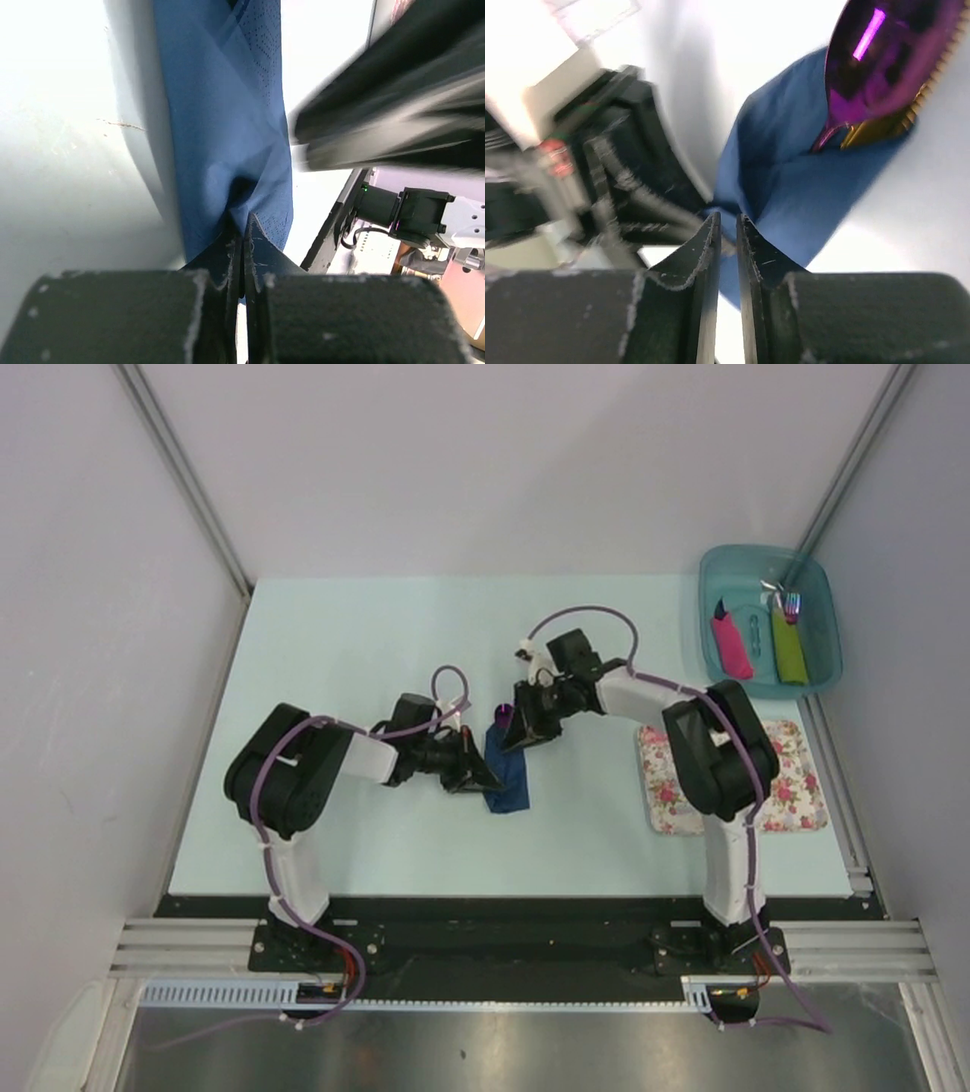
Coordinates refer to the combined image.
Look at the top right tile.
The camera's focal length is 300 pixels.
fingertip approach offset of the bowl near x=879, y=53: 0.012 meters
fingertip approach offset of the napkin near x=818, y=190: 0.006 meters
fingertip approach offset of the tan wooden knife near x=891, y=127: 0.007 meters
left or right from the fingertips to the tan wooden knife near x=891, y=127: right
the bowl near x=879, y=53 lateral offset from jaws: right by 0.050 meters
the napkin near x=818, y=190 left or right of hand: right
